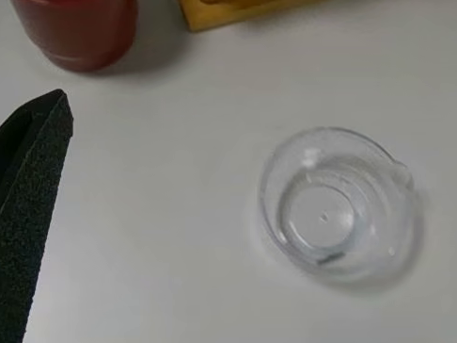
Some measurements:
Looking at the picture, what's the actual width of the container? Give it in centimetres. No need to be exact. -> approx. 11 centimeters
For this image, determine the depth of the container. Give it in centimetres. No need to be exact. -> approx. 39 centimeters
